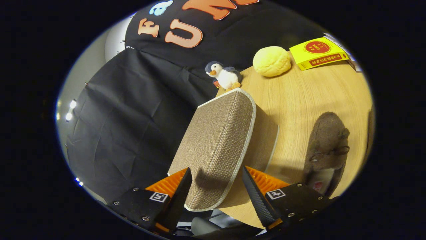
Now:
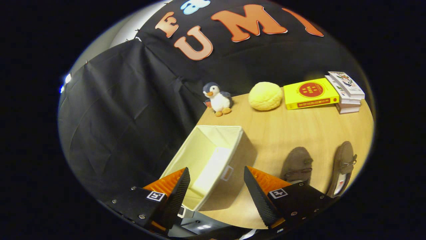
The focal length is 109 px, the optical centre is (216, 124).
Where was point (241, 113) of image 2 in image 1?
[252, 84]
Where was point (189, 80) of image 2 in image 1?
[195, 67]
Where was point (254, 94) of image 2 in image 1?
[258, 60]
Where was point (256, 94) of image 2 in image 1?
[259, 59]
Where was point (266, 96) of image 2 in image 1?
[270, 59]
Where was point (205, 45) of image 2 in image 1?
[193, 32]
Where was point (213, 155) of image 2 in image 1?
hidden
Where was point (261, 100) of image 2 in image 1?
[266, 65]
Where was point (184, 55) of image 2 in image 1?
[180, 46]
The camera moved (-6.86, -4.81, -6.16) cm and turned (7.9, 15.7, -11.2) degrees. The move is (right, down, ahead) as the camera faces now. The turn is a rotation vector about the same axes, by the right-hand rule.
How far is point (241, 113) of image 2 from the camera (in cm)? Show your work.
Same point in image 1: (252, 84)
Lens distortion: too large to triangulate
Depth ≈ 57.9 cm
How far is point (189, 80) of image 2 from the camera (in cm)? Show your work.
Same point in image 1: (195, 67)
Lens distortion: too large to triangulate
Depth ≈ 94.5 cm
